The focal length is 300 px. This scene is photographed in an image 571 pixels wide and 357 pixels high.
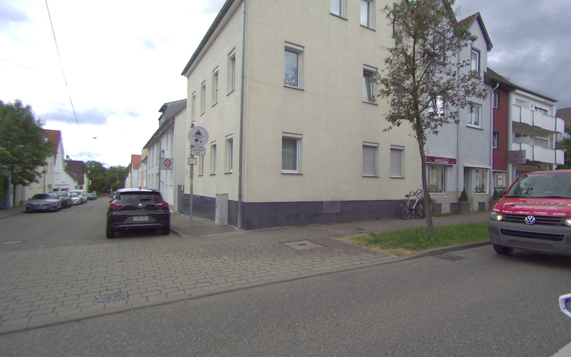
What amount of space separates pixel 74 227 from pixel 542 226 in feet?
45.4

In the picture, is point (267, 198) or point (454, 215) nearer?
point (267, 198)

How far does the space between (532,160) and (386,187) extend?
22873 millimetres

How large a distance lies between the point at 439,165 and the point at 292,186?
9818mm

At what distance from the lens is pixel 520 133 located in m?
26.2

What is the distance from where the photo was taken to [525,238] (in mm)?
6229

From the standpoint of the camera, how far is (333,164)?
36.6ft

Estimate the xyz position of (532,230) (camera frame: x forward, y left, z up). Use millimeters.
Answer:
(6140, -5168, -1051)

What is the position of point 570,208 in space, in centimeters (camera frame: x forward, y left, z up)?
(573, -556, -55)

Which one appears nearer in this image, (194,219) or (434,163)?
(194,219)

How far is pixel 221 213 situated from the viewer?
10775 millimetres

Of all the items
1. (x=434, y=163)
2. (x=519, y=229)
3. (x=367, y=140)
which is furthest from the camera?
(x=434, y=163)

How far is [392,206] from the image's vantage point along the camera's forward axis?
12785 millimetres

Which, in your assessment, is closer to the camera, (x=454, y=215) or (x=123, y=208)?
(x=123, y=208)

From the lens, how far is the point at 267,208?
31.9 ft

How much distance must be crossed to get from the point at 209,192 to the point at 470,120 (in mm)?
14866

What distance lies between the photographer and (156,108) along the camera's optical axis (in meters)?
26.6

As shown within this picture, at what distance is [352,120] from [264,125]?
392 cm

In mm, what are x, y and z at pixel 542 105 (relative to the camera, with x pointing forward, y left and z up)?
(27788, -24267, 6650)

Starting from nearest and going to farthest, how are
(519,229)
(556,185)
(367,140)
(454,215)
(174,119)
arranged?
(519,229) < (556,185) < (367,140) < (454,215) < (174,119)

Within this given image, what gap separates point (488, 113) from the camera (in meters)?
17.5

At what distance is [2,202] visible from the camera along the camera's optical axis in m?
23.6

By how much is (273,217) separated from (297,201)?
110 cm
